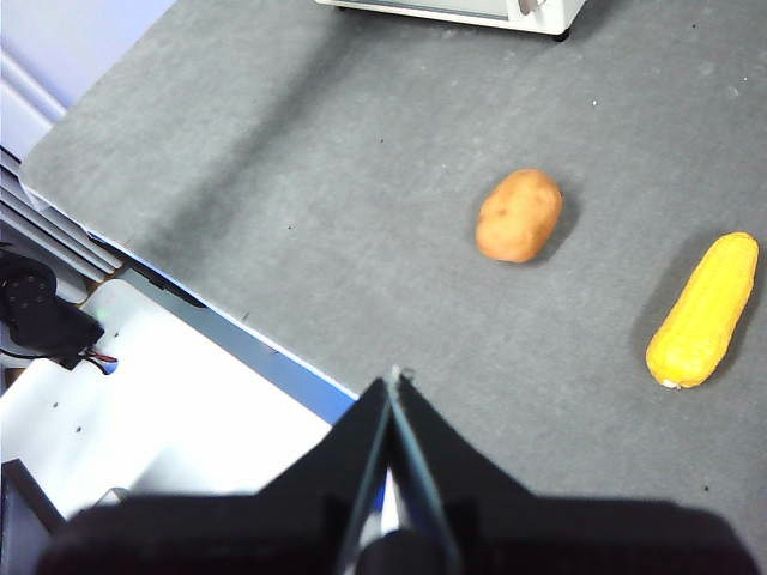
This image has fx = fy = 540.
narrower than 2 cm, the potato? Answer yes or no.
No
